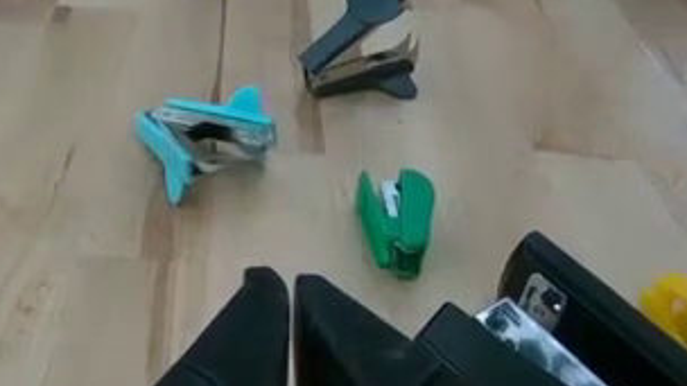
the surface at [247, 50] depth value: 30.7 cm
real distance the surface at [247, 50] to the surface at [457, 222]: 12.2 cm
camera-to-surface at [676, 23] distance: 39.6 cm
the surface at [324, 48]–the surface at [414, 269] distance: 11.6 cm
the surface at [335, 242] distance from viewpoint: 22.6 cm
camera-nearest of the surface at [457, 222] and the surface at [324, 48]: the surface at [457, 222]
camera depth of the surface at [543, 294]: 20.2 cm
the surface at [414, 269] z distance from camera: 22.0 cm
